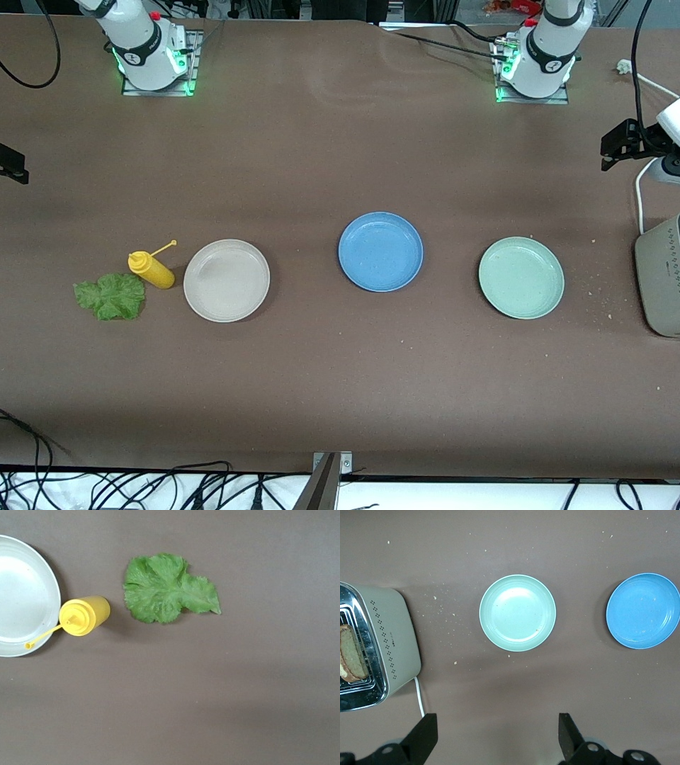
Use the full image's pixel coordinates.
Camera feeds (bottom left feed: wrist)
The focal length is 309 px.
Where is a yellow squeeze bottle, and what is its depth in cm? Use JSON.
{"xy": [85, 616], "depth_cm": 38.8}
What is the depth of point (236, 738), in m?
0.591
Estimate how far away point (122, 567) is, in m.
0.516
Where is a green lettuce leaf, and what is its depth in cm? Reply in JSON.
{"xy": [168, 591], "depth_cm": 51.1}
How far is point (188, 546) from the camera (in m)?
0.507
